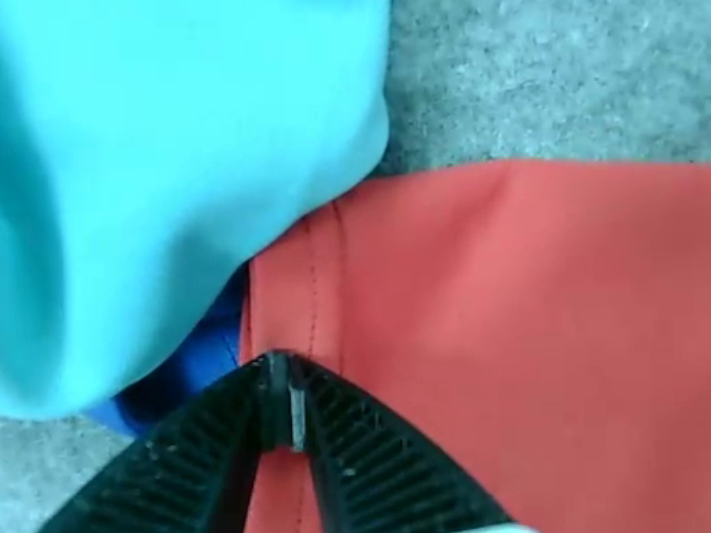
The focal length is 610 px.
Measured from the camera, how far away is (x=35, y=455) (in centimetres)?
13.3

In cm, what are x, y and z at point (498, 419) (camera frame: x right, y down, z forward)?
(3.0, 3.2, 13.3)

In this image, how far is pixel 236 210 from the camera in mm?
95

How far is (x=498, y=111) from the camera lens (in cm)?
14.2

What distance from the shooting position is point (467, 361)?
13.3 cm

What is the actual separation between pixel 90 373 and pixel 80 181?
0.029 m

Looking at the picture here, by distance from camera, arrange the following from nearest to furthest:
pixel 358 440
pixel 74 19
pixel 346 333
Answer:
pixel 74 19 → pixel 358 440 → pixel 346 333

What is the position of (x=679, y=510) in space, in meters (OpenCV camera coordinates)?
(0.067, 0.051, 0.133)

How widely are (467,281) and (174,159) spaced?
0.230 ft

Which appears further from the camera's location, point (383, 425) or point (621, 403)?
point (621, 403)

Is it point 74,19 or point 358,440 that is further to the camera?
point 358,440

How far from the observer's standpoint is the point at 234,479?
0.097m

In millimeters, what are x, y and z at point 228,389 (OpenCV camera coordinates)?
(-23, 23, 111)

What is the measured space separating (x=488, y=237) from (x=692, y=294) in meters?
0.044

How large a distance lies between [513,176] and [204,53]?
0.074 meters

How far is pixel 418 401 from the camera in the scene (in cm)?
13.2

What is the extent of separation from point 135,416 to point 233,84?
0.069m

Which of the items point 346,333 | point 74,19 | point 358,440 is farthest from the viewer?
point 346,333

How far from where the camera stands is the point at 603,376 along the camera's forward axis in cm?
13.4

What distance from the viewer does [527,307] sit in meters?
0.133

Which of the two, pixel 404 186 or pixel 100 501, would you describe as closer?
pixel 100 501

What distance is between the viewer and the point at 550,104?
14.3 cm
